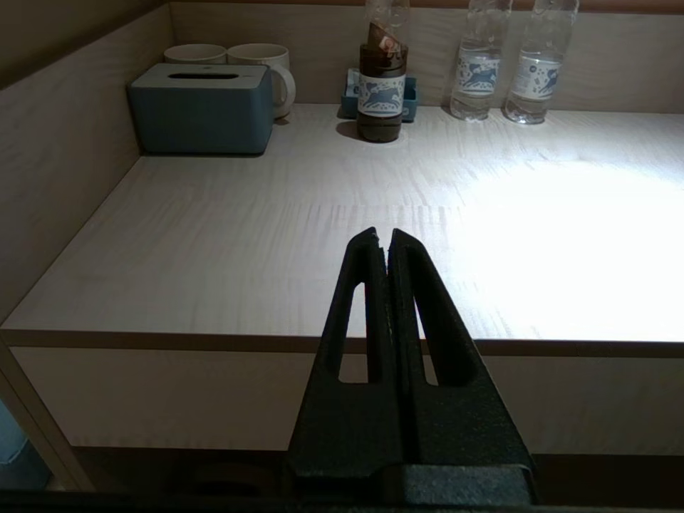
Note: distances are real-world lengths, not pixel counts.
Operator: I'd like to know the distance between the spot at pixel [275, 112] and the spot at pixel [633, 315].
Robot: About 526 mm.
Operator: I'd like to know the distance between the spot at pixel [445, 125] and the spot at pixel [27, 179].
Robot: About 549 mm.
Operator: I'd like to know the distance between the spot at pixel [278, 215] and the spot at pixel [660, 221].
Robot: About 420 mm.
